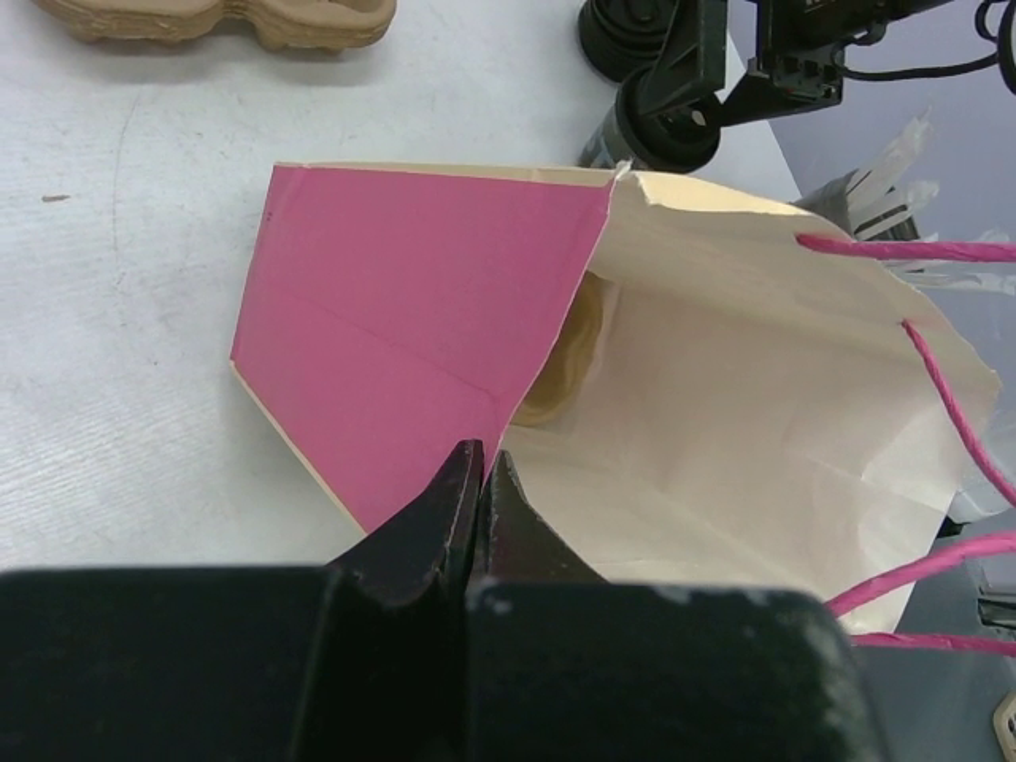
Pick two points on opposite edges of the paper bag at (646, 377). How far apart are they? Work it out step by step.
True span: about 32.7 cm
Opposite edges: (243, 298), (956, 438)
Span in pixels = sqrt((956 - 243)^2 + (438 - 298)^2) = 727 px
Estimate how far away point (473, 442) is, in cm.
14.2
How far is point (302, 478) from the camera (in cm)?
37.0
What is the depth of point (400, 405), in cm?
17.2
